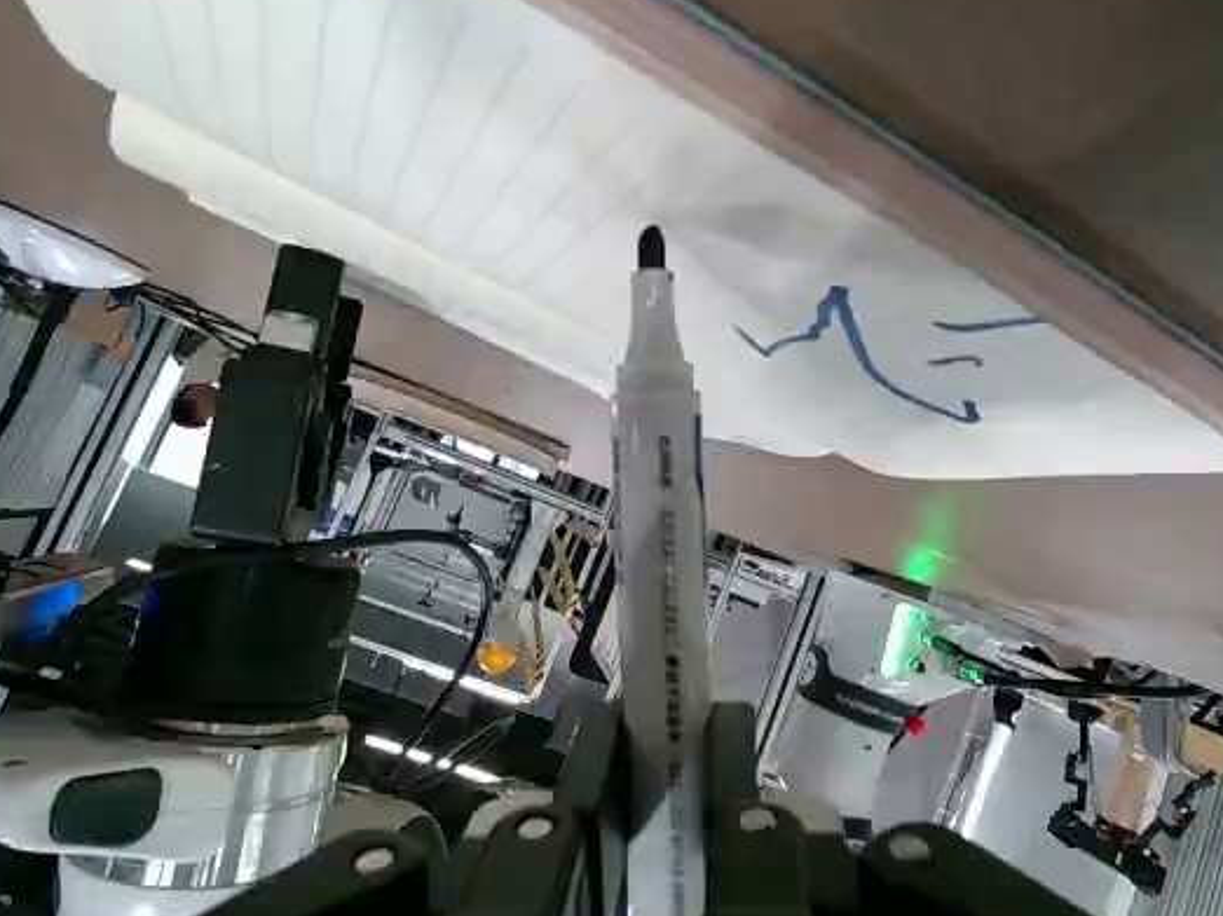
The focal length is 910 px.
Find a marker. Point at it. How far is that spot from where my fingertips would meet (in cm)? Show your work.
Where the fingertips would meet: at (674, 739), depth: about 15.6 cm
Marker: at (657, 415), depth: about 13.5 cm
Ahead = object depth - fingertip depth = 13.5 - 15.6 = -2.1 cm
Right of the fingertips: about -0.1 cm
Down from the fingertips: about -5.5 cm
Straight-line distance = sqrt(ahead^2 + right^2 + down^2) = sqrt((-2.1)^2 + (-0.1)^2 + (-5.5)^2) = 5.9 cm
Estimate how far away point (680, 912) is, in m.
0.138
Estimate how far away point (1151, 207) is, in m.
0.109
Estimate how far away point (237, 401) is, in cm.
28.6
